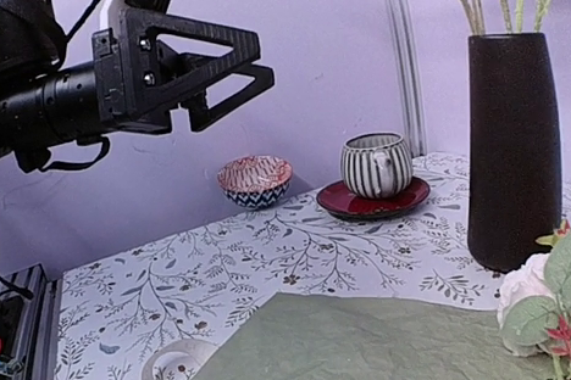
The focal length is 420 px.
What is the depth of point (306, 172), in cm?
72.3
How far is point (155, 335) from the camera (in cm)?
37.1
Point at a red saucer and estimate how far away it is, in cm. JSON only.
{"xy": [345, 205], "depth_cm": 54.3}
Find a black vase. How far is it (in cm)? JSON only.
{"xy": [516, 195], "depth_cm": 30.6}
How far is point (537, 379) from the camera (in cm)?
21.1
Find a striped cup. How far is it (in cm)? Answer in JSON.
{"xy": [377, 158], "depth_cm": 49.4}
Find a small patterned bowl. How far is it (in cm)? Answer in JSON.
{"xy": [253, 180], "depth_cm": 62.8}
